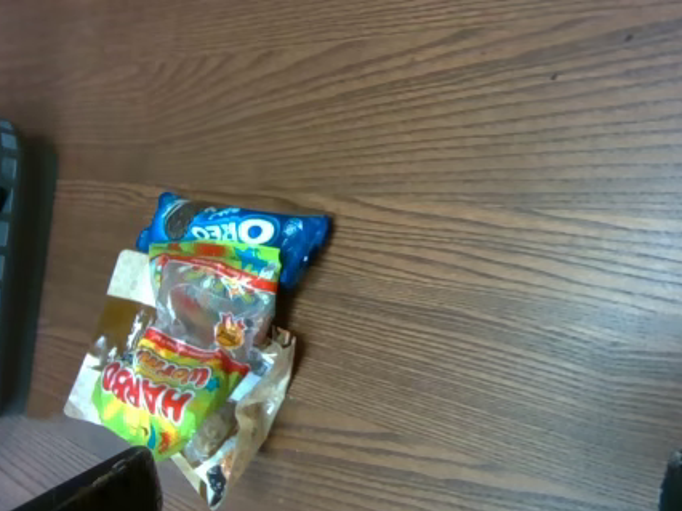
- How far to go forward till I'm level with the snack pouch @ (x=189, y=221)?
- 33.5 centimetres
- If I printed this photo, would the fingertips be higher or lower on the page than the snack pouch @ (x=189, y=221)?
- lower
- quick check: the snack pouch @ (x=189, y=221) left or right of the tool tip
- left
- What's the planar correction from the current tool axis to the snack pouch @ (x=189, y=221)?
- left 18.0 centimetres, down 5.7 centimetres
